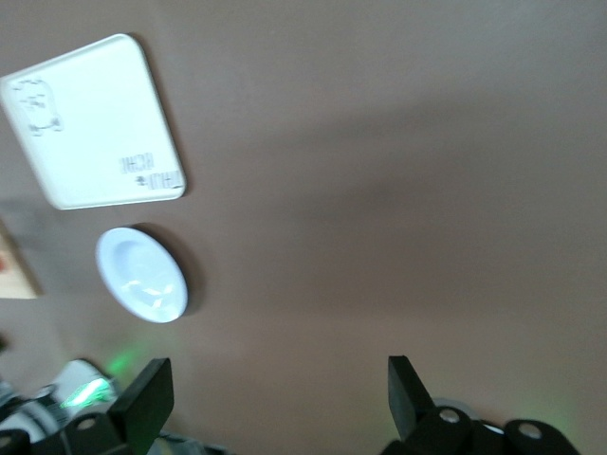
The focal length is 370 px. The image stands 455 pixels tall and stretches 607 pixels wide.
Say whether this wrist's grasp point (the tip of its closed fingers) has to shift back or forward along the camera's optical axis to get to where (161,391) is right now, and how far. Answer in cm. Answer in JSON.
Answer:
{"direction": "back", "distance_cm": 2.6}

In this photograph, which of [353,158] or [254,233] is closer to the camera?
[353,158]

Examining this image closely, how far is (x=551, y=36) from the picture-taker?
0.36 meters

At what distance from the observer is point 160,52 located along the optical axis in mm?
546

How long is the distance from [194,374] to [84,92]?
0.64 m

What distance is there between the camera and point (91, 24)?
0.57 meters

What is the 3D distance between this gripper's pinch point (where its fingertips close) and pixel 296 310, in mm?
496

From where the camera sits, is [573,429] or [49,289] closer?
[573,429]

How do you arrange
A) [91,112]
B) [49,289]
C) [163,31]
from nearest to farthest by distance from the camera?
[163,31] < [91,112] < [49,289]

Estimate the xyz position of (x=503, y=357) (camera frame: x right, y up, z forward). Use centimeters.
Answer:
(28.7, -18.7, 52.9)

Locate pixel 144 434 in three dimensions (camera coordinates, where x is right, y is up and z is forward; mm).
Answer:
(-54, -69, 123)

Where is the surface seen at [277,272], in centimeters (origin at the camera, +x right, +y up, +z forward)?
(-4.9, -7.5, 63.4)

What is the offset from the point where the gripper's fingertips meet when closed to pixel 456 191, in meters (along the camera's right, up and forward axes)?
(0.201, 0.107, 0.297)

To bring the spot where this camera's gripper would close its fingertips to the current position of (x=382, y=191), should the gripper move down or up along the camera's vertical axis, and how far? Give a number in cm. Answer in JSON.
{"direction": "up", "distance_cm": 11.2}

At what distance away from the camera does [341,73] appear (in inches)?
18.00

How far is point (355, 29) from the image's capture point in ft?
1.41

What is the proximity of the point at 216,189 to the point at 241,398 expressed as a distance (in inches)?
19.87

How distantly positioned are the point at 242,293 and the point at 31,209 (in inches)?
22.68

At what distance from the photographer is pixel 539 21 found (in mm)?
362

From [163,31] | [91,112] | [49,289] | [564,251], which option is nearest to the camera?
[564,251]

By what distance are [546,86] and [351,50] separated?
0.712 ft

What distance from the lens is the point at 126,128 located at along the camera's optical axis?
629 mm

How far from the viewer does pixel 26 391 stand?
1.38 meters

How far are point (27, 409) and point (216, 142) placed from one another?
35.64 inches

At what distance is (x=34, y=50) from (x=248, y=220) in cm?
48.9

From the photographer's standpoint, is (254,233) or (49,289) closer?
(254,233)

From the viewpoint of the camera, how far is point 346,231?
0.55m
